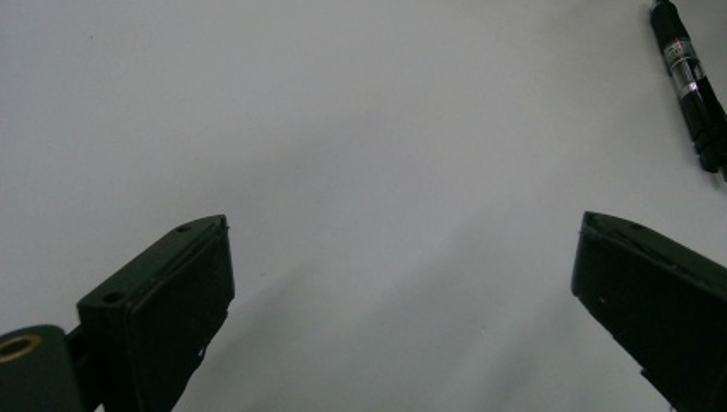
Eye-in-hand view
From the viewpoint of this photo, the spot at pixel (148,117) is sixteen centimetres away.
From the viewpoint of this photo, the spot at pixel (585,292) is nine centimetres away.
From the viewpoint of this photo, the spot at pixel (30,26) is nineteen centimetres away.
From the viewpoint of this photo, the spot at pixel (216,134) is sixteen centimetres away.
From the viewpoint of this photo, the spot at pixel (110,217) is thirteen centimetres away.
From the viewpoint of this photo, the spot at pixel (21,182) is fourteen centimetres away.
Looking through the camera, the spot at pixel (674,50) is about nineteen centimetres away.
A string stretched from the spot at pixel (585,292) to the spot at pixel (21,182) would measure nineteen centimetres.
